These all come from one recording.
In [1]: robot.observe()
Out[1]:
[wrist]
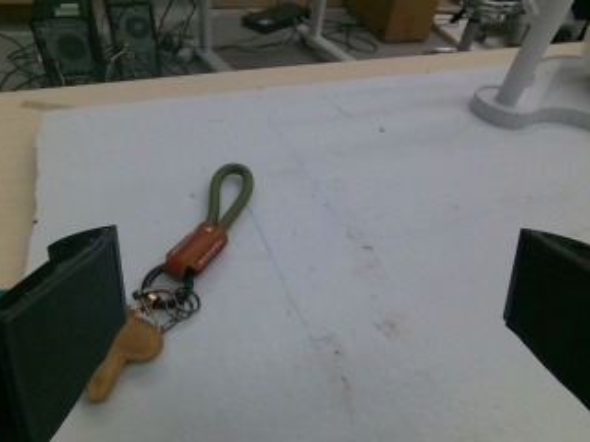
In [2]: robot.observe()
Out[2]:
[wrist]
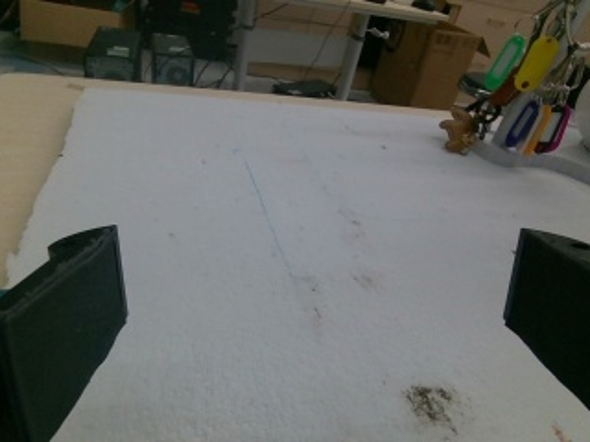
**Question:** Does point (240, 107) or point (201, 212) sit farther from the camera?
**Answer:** Checking point (240, 107) against point (201, 212), the farther from the camera turns out to be point (240, 107).

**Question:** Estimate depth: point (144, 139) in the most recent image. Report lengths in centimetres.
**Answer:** In camera coordinates, point (144, 139) in the most recent image has a depth of 30.7 cm.

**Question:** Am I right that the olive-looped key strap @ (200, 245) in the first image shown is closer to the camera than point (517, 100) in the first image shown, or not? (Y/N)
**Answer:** Y

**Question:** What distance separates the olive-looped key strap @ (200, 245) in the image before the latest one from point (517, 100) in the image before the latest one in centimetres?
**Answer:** The direct distance between the olive-looped key strap @ (200, 245) in the image before the latest one and point (517, 100) in the image before the latest one works out to 33.5 cm.

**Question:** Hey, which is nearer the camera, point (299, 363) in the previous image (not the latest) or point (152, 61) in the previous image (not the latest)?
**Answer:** Comparing point (299, 363) in the previous image (not the latest) with point (152, 61) in the previous image (not the latest), the nearer to the camera is point (299, 363) in the previous image (not the latest).

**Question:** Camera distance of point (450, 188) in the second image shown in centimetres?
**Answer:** The camera's distance to point (450, 188) in the second image shown comes out to 34.8 cm.

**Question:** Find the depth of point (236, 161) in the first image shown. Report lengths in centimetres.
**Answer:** From where the picture was taken, point (236, 161) in the first image shown is about 30.2 cm away.

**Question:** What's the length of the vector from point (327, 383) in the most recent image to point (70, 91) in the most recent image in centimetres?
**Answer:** The distance separating point (327, 383) in the most recent image and point (70, 91) in the most recent image is roughly 39.0 cm.

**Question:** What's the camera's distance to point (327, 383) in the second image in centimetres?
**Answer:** Point (327, 383) in the second image sits 17.2 cm from the camera.

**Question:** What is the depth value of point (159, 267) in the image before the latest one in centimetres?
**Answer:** The z-distance from the camera to point (159, 267) in the image before the latest one is 21.9 cm.

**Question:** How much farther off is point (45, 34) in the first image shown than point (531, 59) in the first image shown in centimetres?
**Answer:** From the viewpoint, point (45, 34) in the first image shown is farther than point (531, 59) in the first image shown by approximately 81.7 cm.

